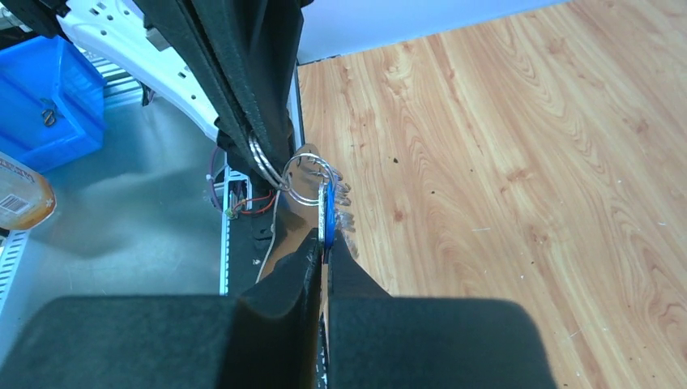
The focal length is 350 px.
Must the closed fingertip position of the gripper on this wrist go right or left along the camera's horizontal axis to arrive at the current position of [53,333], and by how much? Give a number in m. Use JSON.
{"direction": "left", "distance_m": 0.020}

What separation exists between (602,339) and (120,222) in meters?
0.65

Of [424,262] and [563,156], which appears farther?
[563,156]

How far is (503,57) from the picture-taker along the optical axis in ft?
1.88

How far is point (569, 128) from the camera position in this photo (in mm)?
485

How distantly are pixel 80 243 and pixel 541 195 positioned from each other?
0.67 metres

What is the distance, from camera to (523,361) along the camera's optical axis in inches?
1.18

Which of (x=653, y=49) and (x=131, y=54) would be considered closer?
(x=131, y=54)

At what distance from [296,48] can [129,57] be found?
321mm

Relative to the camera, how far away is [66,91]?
57.5 cm

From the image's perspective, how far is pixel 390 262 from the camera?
0.44 meters

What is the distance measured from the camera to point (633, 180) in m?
0.43

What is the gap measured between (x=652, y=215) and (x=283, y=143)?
0.48 meters

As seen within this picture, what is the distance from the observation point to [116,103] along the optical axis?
695 mm

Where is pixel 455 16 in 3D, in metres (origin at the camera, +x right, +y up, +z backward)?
(0.222, 0.338, -0.666)

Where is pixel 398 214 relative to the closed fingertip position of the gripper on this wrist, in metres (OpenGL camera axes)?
(0.084, -0.010, -0.318)

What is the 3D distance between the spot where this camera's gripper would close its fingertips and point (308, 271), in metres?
0.05

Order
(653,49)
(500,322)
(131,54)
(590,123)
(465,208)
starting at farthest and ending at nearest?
(653,49) > (590,123) > (465,208) > (131,54) > (500,322)

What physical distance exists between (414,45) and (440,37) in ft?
0.16

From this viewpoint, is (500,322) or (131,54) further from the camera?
(131,54)

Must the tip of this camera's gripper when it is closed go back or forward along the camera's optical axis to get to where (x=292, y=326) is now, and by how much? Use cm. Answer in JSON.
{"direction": "back", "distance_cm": 9.3}

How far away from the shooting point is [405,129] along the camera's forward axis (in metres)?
0.54

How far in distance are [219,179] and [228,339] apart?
54.6 cm

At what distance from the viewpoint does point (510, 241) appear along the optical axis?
422 mm

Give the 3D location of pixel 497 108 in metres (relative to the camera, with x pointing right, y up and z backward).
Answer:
(0.237, 0.127, -0.524)

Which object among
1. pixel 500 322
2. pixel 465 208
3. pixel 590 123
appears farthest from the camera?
pixel 590 123

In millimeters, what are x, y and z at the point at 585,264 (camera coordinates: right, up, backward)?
(279, -82, -394)
